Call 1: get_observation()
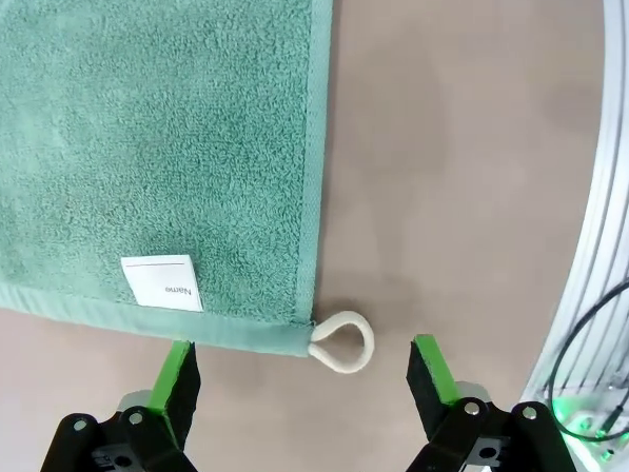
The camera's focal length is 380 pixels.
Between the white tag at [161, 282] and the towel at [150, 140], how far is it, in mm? 64
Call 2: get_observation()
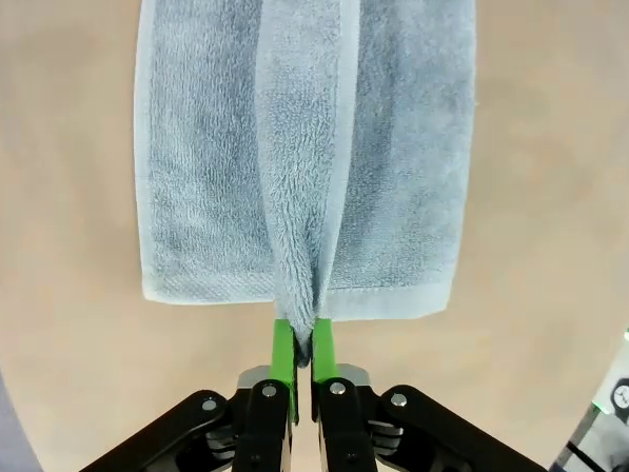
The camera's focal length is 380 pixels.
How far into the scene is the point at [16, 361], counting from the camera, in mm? 183
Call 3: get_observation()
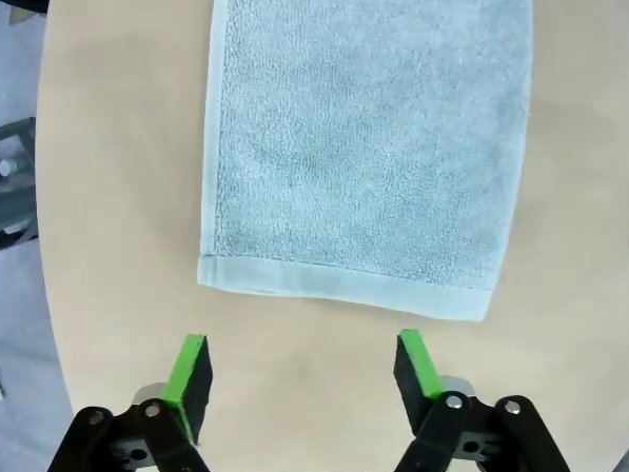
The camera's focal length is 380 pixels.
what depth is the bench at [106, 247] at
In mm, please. 201
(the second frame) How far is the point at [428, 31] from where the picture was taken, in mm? 176
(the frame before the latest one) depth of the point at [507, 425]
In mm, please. 314
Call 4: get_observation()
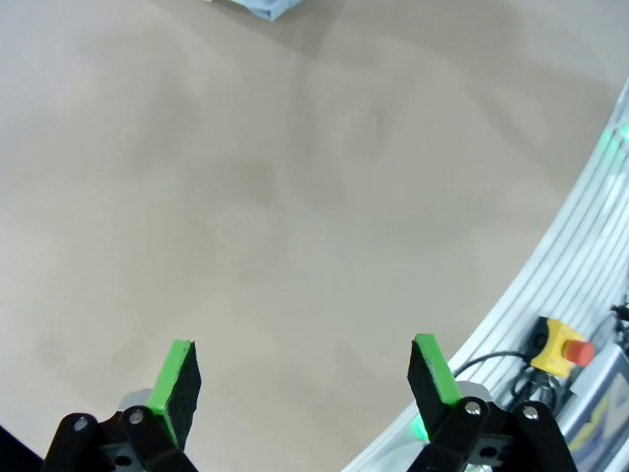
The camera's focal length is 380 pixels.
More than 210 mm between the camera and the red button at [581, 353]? Yes.
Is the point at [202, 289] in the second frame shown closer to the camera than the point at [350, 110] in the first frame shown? No.
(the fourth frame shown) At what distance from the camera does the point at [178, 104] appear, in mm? 281
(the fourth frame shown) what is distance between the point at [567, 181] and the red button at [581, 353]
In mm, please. 272
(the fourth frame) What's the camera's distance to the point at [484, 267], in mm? 350
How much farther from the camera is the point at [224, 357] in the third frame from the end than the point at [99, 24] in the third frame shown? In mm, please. 51
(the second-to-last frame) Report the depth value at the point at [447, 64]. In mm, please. 177
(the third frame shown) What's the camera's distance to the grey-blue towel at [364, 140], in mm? 188
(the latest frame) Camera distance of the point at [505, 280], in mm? 357
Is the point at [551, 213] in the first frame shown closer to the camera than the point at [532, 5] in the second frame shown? Yes.
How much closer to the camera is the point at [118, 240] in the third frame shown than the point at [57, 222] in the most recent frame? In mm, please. 73
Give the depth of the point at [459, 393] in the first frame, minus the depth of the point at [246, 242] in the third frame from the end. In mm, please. -91
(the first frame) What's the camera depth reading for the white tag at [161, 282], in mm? 164
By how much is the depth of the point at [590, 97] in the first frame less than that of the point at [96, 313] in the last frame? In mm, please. 155
